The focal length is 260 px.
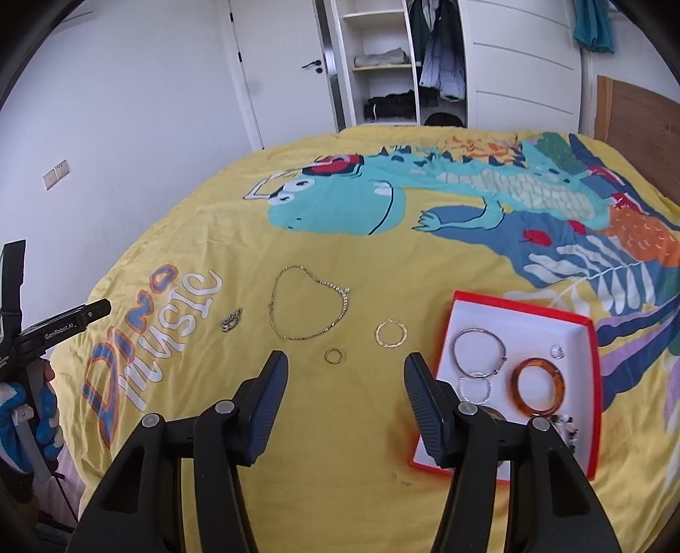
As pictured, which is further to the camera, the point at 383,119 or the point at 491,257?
the point at 383,119

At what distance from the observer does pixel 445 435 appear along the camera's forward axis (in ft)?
0.217

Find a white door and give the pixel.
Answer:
(289, 64)

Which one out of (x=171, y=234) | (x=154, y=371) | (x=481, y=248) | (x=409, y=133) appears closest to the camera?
(x=154, y=371)

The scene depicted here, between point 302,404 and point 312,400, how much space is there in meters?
0.012

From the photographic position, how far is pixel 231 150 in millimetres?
1910

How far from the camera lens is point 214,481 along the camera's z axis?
0.146 feet

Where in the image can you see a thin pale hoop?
(474, 390)

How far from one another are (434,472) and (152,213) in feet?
6.224

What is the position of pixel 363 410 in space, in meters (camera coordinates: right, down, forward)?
(0.018, 0.127, 0.256)

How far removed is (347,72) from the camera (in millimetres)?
1089

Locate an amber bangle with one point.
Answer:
(537,386)

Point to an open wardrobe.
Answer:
[382, 64]

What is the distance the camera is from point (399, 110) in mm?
1305

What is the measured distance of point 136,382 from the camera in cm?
29.4

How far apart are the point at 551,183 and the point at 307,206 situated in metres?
0.688

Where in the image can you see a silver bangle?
[479,352]

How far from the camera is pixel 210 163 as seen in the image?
1.723m

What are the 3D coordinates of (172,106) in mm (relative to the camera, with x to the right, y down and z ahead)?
(-1235, -1312, 1208)

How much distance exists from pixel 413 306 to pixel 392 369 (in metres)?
0.094

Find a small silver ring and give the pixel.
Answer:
[556, 351]

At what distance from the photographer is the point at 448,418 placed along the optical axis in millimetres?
71

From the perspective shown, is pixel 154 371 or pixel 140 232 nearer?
pixel 154 371
